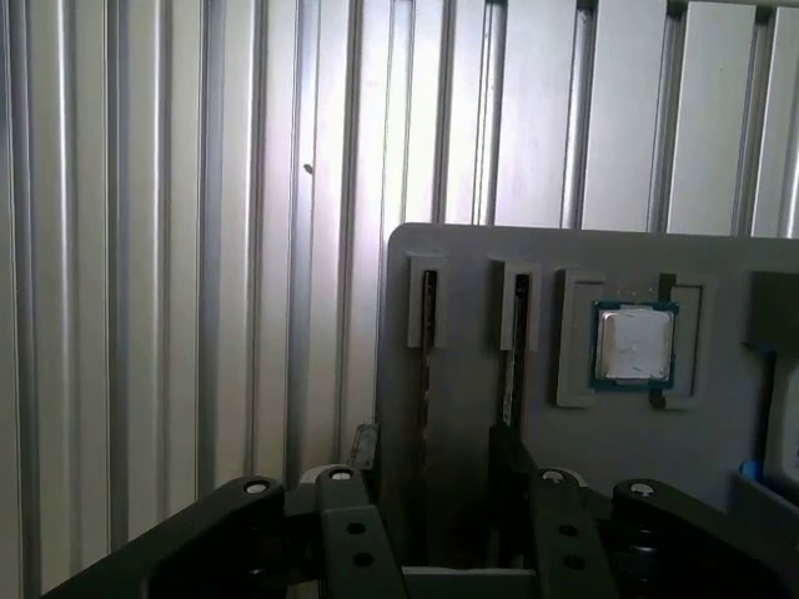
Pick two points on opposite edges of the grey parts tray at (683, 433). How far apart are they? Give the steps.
True size ≈ 17.3 cm
Opposite edges: (379, 391), (765, 404)
Size in the image = sqrt((765 - 379)^2 + (404 - 391)^2) = 386 px
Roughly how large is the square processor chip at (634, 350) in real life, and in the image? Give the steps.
True size ≈ 3.7 cm
Opposite edges: (634, 303), (634, 389)
Size in the image = 389 - 303 = 86 px
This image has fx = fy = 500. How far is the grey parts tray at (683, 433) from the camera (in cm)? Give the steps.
Depth = focal length * true size / size in the image = 500 * 17.3 / 386 = 22.4 cm
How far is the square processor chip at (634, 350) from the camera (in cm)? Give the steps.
Depth = focal length * true size / size in the image = 500 * 3.7 / 86 = 21.5 cm
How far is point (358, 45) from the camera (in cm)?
20.9
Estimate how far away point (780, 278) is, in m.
0.199
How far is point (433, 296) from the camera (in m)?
0.191
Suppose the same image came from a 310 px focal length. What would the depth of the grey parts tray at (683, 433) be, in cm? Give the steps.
Depth = focal length * true size / size in the image = 310 * 17.3 / 386 = 13.9 cm
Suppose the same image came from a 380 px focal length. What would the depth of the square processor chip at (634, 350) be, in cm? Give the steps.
Depth = focal length * true size / size in the image = 380 * 3.7 / 86 = 16.3 cm
